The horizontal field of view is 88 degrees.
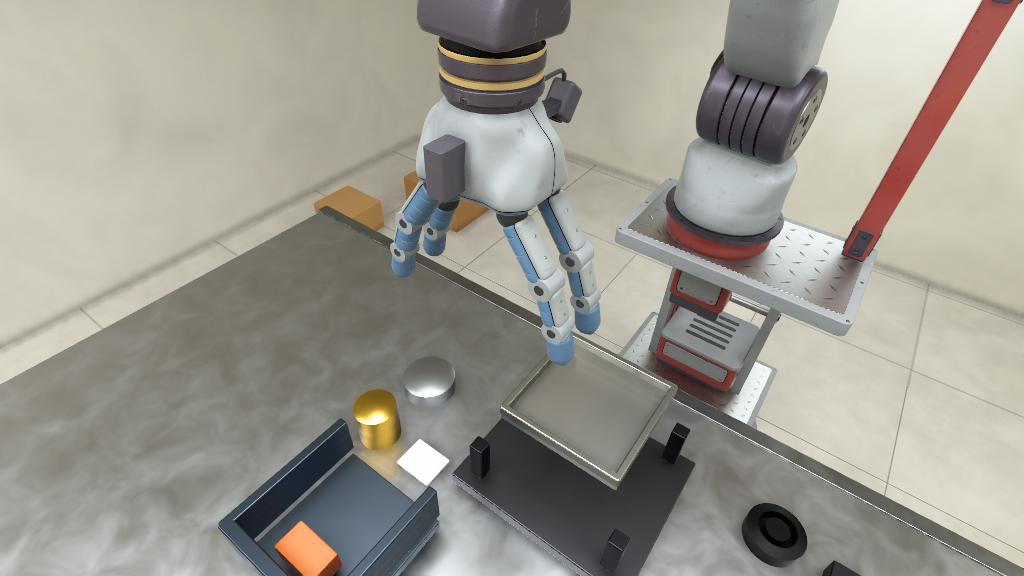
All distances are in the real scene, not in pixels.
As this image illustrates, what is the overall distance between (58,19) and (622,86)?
7.255ft

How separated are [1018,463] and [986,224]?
3.060 ft

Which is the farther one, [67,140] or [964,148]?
[964,148]

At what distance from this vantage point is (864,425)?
1752 mm

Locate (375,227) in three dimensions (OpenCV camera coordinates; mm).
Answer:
(-630, -279, 2460)

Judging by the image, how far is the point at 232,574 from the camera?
0.595 m

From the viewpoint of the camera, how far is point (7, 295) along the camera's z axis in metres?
1.839

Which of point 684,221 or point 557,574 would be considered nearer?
point 557,574

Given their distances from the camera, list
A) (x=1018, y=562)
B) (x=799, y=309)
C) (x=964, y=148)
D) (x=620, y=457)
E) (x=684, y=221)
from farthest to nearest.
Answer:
(x=964, y=148) → (x=1018, y=562) → (x=684, y=221) → (x=799, y=309) → (x=620, y=457)

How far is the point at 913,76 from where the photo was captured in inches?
77.40

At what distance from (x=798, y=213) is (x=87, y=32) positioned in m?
2.850

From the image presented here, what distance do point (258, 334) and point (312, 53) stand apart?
196.8 centimetres

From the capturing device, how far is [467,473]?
2.171 feet

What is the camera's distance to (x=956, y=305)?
2208mm

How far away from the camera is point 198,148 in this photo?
2.162 metres

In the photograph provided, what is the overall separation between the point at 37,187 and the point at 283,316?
5.062 feet

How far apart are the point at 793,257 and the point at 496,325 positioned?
0.472 meters

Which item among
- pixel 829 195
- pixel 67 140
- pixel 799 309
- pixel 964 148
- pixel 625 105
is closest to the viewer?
pixel 799 309

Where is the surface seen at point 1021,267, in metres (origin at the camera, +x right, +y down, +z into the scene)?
(1.989, -0.080, 2.079)

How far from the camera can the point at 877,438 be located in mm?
1716

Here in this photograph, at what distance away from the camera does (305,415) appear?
753 mm

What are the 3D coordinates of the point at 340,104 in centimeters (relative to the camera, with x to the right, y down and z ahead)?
(-84.9, -90.9, 263.7)

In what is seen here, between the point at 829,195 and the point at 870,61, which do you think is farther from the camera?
the point at 829,195
